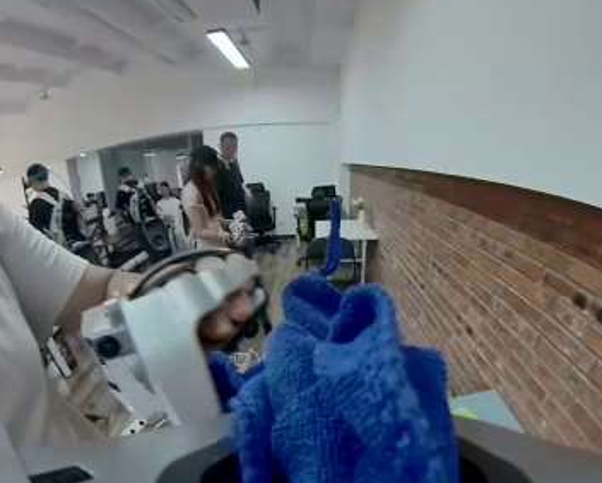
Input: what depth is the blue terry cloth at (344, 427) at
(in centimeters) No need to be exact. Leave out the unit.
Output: 6
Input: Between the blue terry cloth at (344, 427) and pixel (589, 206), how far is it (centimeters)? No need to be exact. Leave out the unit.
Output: 68
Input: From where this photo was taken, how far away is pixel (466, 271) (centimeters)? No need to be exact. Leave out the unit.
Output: 89
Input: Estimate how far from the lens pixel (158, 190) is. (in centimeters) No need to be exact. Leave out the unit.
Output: 470
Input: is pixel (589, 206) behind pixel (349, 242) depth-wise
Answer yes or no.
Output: no
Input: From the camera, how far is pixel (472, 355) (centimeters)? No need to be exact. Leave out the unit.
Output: 79
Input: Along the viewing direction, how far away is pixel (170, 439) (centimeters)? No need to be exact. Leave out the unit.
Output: 6
